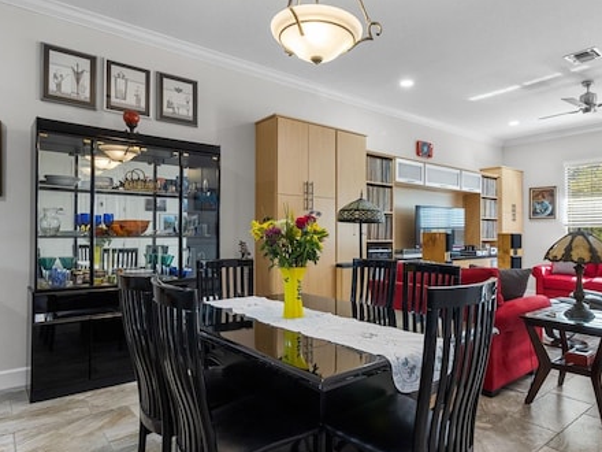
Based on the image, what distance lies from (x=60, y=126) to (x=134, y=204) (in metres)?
0.76

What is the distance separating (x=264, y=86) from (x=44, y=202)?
2414 millimetres

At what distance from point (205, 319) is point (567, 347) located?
274cm

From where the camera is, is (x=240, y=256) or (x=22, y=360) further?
(x=240, y=256)

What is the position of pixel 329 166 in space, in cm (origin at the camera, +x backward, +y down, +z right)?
(-464, -64, 32)

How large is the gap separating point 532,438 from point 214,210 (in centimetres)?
307

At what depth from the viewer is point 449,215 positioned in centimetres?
647

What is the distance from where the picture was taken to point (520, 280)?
2979 mm

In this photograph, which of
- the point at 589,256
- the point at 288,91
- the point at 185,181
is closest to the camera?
the point at 589,256

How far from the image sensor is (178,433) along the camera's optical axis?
1541 mm

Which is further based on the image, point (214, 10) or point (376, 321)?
point (214, 10)

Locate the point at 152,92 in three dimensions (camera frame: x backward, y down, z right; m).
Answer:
(-3.97, -1.18, -1.30)

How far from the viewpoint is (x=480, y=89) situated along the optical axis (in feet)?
16.6

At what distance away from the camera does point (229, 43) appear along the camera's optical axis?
4.05 meters

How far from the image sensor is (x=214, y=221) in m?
4.02

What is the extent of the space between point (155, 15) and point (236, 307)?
2552mm

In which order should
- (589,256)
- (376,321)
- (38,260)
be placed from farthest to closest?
(38,260), (589,256), (376,321)

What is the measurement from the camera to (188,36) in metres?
3.97

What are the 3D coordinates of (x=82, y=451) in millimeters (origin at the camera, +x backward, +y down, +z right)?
(-2345, 1208, -1156)

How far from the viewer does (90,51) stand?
145 inches

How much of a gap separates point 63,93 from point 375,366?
3326 mm

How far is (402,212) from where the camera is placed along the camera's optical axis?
6.23m

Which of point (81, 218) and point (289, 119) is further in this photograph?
point (289, 119)
